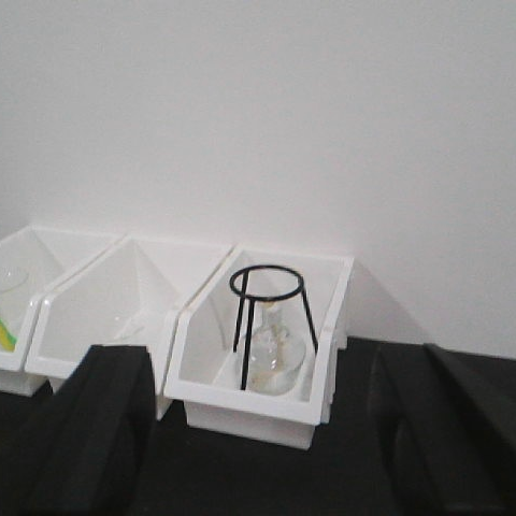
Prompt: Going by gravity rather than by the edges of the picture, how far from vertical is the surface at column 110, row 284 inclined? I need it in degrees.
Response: 5

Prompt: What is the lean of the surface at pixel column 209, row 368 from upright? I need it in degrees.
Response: 4

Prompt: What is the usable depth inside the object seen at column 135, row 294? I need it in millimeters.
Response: 110

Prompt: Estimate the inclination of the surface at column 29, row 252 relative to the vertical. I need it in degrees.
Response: 22

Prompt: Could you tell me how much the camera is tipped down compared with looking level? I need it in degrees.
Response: 25

